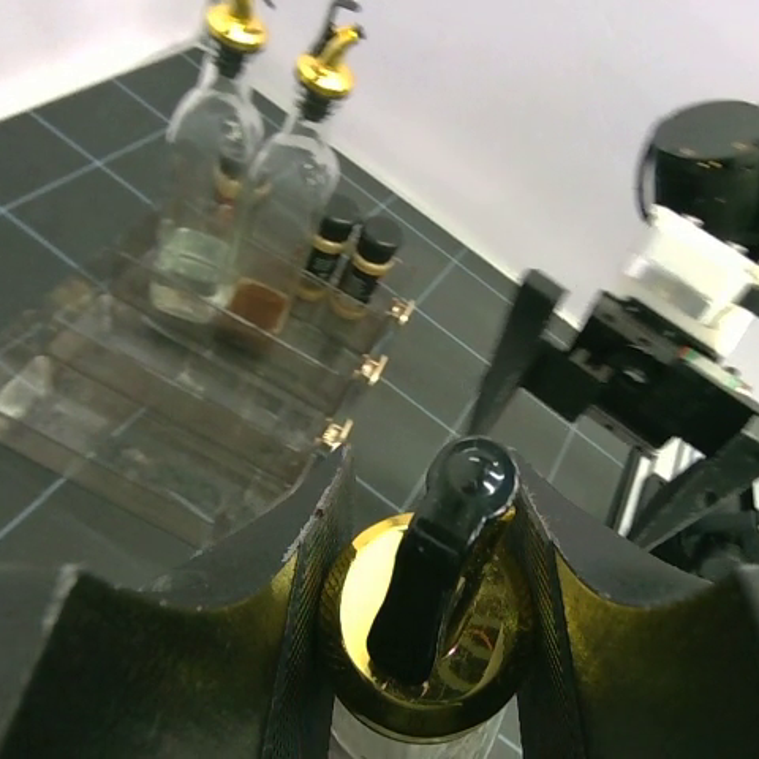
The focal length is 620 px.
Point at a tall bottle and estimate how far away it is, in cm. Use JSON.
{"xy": [217, 127], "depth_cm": 40.3}
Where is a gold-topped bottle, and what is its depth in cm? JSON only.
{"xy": [427, 601], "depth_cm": 9.1}
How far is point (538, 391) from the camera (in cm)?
35.5
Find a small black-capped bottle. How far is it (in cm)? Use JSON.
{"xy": [339, 222], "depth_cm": 54.0}
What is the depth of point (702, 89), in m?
0.613
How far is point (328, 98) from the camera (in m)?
0.381
